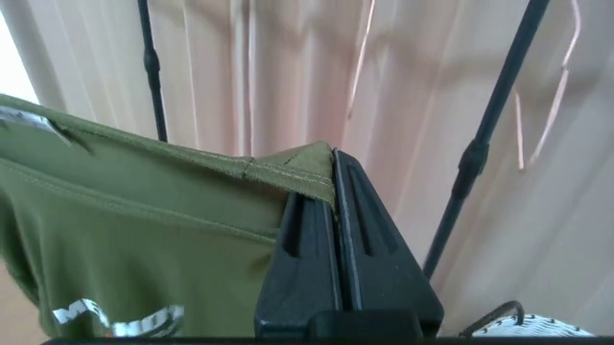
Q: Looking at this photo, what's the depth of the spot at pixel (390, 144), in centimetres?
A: 80.0 centimetres
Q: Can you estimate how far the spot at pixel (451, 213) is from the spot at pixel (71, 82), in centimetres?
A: 128.9 centimetres
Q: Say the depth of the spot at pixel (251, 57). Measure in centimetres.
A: 80.6 centimetres
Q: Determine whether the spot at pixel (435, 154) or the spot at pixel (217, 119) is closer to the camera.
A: the spot at pixel (435, 154)
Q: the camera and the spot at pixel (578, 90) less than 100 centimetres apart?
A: yep
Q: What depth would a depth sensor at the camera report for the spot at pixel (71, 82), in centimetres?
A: 110.2 centimetres
